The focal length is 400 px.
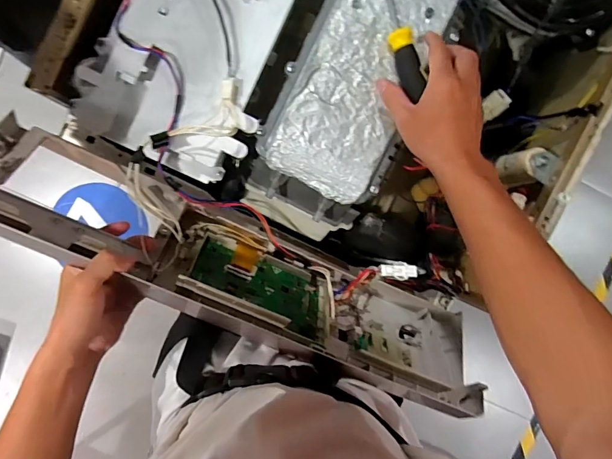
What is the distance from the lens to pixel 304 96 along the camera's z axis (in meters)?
0.44

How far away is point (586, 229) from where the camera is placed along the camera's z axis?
4.800ft

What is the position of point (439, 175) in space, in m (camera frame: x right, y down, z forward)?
(0.119, -0.049, 0.370)

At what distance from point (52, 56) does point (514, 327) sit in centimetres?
48.8

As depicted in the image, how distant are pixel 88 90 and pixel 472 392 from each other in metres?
0.53

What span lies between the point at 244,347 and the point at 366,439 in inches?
6.27

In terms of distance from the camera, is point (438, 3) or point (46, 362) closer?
point (46, 362)

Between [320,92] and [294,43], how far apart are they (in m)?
0.10

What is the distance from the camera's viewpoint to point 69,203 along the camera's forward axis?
112.0cm

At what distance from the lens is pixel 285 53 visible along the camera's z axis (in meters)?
0.49

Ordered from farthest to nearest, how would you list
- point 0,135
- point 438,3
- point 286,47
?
1. point 286,47
2. point 438,3
3. point 0,135

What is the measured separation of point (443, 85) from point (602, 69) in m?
0.27

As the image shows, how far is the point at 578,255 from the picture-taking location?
1.48m

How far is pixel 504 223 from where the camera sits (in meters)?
0.33

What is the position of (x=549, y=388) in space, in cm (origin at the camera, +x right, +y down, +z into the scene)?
(16.6, 10.9, 28.7)

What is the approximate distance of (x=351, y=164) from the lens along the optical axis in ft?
1.50

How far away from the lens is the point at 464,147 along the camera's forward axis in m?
0.36

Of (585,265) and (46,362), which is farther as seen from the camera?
(585,265)

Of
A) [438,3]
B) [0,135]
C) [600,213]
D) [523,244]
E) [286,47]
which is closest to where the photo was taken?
[523,244]

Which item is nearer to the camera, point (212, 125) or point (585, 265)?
point (212, 125)

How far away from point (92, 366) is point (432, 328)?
41.4 centimetres

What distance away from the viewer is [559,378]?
28.2 cm

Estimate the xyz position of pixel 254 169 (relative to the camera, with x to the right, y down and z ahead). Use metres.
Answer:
(-0.065, -0.076, 0.497)
